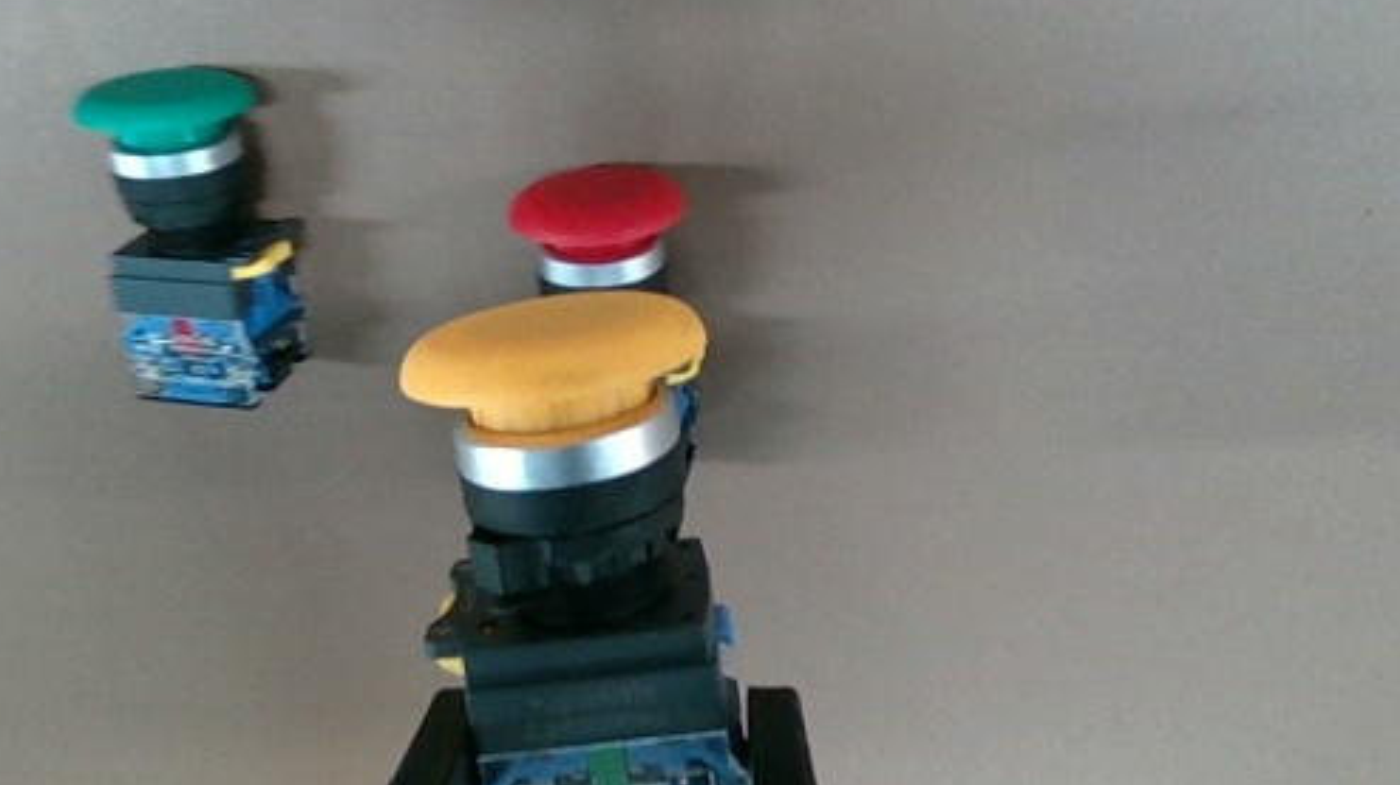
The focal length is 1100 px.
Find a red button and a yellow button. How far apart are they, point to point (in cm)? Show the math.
Red button: at (596, 213), depth ≈ 23.8 cm
Yellow button: at (571, 361), depth ≈ 14.4 cm
Difference across the image ≈ 3.1 cm
Depth difference = 23.8 - 14.4 = 9.4 cm
Total distance = sqrt(difference across the image^2 + depth difference^2) = sqrt(3.1^2 + 9.4^2) = 9.9 cm
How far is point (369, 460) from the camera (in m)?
0.307
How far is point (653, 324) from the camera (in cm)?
15.4
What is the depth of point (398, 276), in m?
0.282
